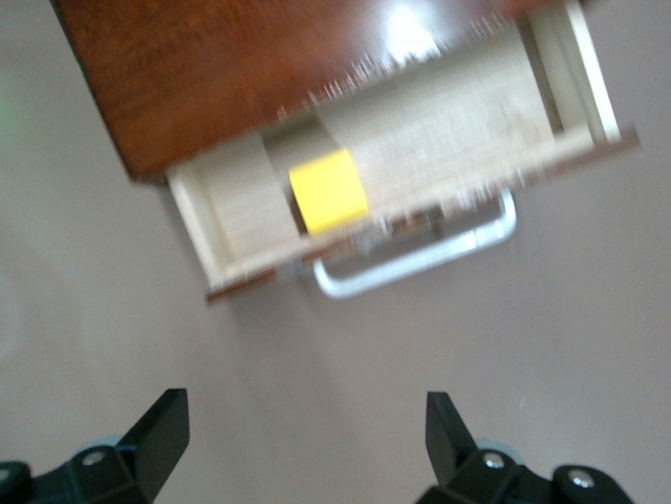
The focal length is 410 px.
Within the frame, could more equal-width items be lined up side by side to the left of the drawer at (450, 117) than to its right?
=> yes
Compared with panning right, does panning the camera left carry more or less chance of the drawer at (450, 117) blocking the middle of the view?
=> less
